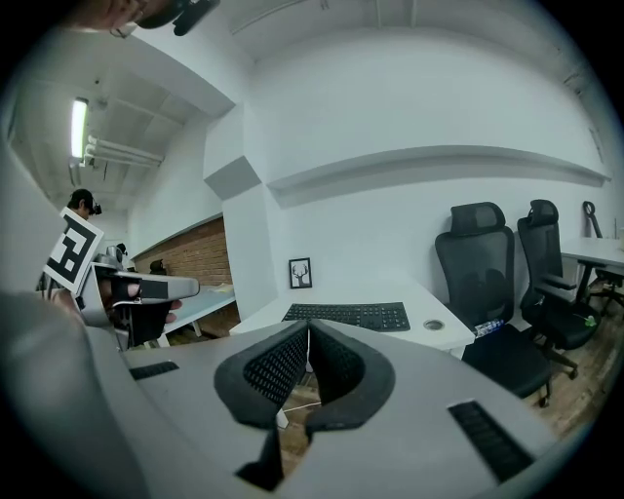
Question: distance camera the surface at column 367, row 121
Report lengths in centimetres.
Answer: About 64.9 centimeters

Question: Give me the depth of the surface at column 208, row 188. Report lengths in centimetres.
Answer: About 113.0 centimeters

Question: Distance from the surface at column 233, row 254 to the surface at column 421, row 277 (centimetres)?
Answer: About 125.4 centimeters

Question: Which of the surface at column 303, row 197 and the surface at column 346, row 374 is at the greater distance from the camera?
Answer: The surface at column 303, row 197

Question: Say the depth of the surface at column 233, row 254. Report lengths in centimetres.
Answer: About 98.7 centimeters

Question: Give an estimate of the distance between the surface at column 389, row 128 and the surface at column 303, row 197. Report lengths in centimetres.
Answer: About 67.8 centimeters

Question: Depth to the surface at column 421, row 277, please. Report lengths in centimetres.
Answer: About 75.9 centimeters

